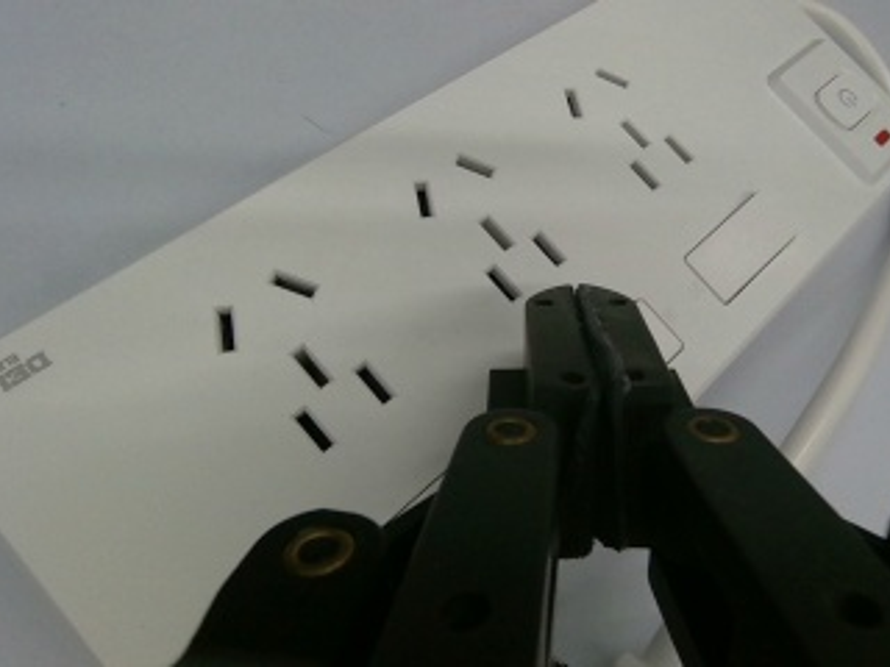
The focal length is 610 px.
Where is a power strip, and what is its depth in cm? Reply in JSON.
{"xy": [654, 159], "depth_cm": 13.9}
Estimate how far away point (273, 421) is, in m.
0.101
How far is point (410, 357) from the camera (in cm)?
11.0
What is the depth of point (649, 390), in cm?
8.0
